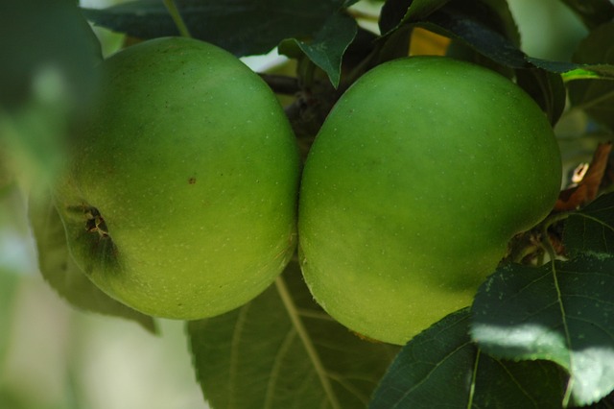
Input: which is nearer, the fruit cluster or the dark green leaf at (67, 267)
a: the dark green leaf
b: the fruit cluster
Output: b
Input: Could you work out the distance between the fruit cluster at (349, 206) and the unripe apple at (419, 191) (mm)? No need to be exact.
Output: 17 mm
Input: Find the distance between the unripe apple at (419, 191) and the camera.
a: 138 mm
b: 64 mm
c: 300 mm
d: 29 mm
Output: c
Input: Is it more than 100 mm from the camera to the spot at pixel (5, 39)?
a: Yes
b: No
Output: a
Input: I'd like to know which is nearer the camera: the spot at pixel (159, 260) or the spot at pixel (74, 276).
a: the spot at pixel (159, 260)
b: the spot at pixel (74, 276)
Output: a
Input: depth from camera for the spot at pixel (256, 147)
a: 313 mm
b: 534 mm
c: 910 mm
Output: a
